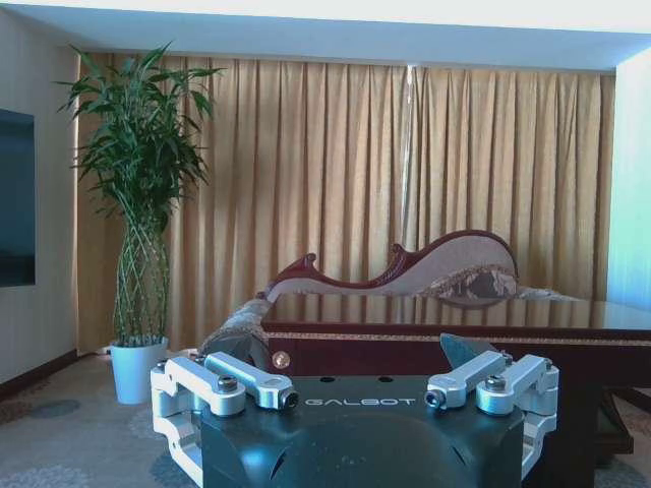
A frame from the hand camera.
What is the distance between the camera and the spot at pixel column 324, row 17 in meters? Around 2.29 m.
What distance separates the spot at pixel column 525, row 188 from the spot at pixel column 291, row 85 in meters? Around 2.02 m.
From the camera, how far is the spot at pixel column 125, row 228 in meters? Around 3.11 m.
